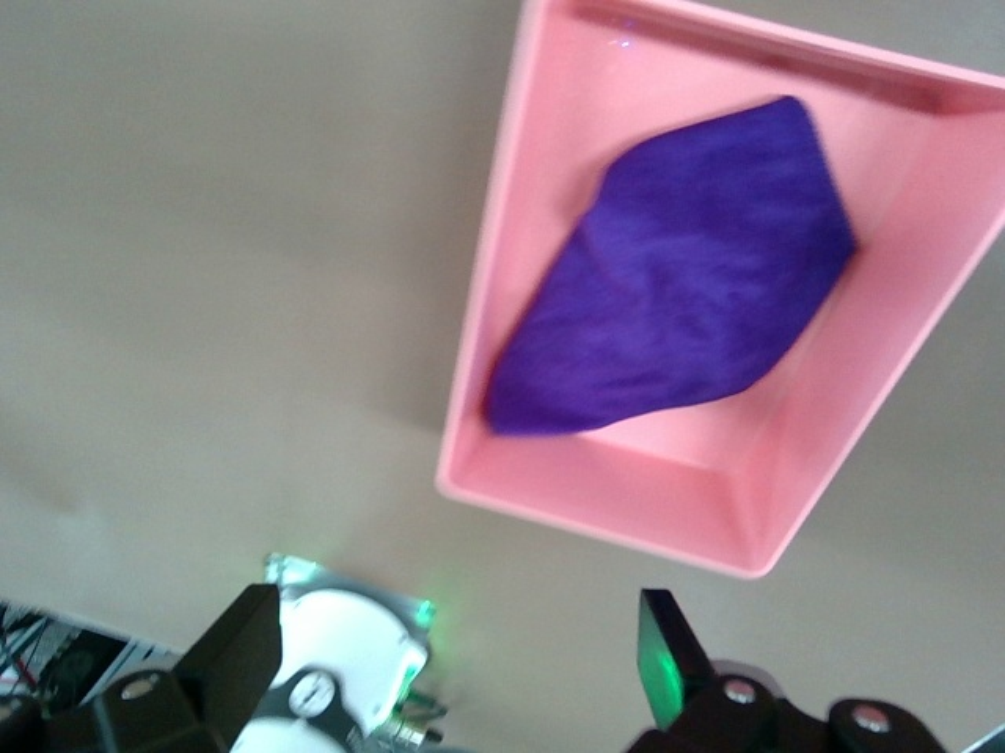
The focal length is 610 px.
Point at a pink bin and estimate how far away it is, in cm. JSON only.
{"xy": [710, 485], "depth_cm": 49.4}
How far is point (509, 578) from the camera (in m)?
0.623
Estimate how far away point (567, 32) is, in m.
0.359
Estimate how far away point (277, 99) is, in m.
0.412
